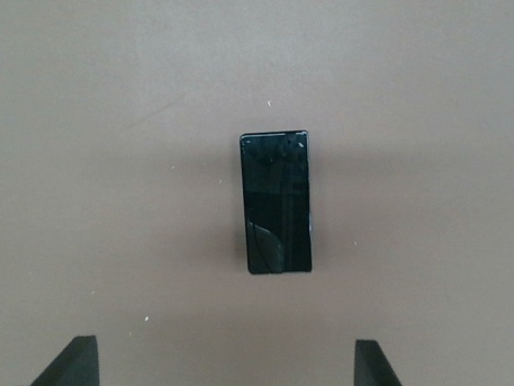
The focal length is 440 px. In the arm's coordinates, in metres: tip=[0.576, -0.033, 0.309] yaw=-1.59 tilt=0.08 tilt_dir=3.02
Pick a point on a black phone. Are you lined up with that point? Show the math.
Black phone: pixel (274, 158)
Going straight down, the gripper lands at: (248, 192)
Offset right in the image ~ 0.028 m
Offset up in the image ~ 0.037 m
Image right, in the arm's axes = (cos(yaw), sin(yaw)) = (cos(-1.59), sin(-1.59)) = (-0.019, -1.000)
Image up, in the arm's axes = (-sin(yaw), cos(yaw)) = (1.000, -0.019)
Move = offset right * image right + offset up * image up = 0.028 * (-0.019, -1.000) + 0.037 * (1.000, -0.019) = (0.036, -0.029) m
New position = tip + move = (0.576, -0.033) + (0.036, -0.029) = (0.612, -0.062) m
Length of the move = sqrt(0.036**2 + (-0.029)**2) = 0.046 m
Lined up (within 0.02 m)? 0.046 >= 0.02, so no
